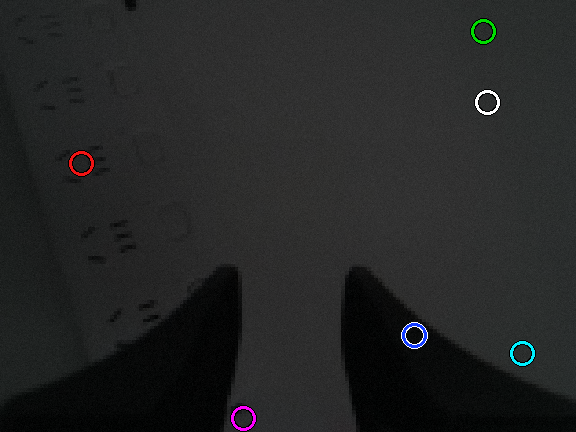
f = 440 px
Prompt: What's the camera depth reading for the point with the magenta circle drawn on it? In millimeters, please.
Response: ~229 mm

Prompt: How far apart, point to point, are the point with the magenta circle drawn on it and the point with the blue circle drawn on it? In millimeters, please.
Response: ~178 mm

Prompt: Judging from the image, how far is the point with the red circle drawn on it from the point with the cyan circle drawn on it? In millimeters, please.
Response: ~279 mm

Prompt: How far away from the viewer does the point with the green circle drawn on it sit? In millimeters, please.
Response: ~359 mm

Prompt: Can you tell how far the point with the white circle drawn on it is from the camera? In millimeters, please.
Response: ~336 mm

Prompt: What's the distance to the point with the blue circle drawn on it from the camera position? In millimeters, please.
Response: ~82 mm

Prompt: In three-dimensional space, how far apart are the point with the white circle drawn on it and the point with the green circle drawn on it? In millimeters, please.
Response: ~66 mm

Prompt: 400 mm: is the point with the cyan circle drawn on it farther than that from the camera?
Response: no

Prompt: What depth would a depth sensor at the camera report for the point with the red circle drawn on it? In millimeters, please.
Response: ~227 mm

